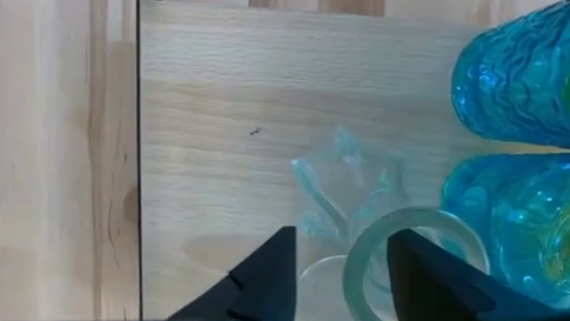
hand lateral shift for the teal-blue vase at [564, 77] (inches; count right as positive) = 3.1
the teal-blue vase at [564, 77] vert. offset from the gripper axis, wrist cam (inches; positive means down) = -1.7
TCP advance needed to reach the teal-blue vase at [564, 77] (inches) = 1.5
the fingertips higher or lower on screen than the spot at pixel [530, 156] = lower
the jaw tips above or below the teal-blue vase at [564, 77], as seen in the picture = below
